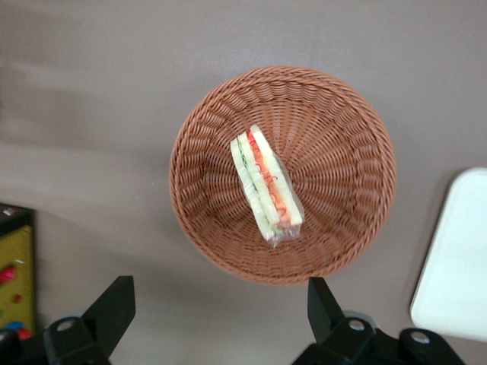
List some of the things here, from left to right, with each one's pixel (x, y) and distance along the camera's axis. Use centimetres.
- yellow black box: [17, 299], 47.4 cm
- wrapped sandwich: [278, 212], 32.7 cm
- brown wicker basket: [337, 152], 40.7 cm
- white plastic tray: [450, 298], 46.2 cm

